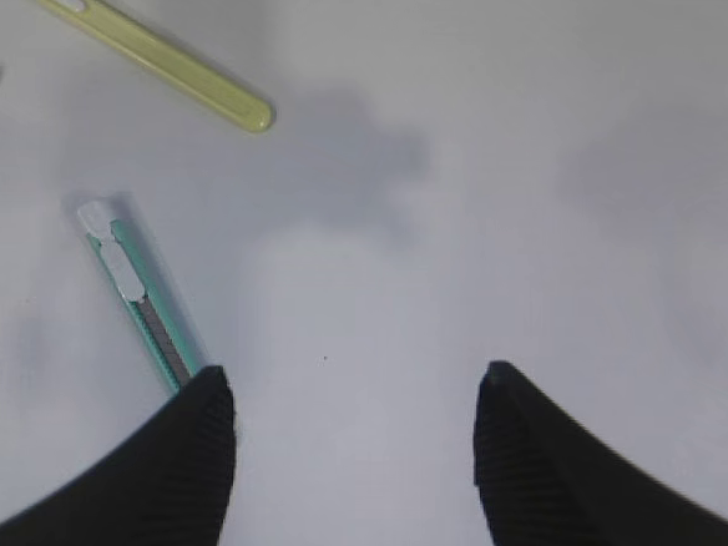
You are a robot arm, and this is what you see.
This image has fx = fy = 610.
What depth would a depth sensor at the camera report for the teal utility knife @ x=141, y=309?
273 mm.
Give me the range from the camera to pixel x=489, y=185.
292 mm.
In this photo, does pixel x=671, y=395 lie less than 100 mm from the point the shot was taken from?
No.
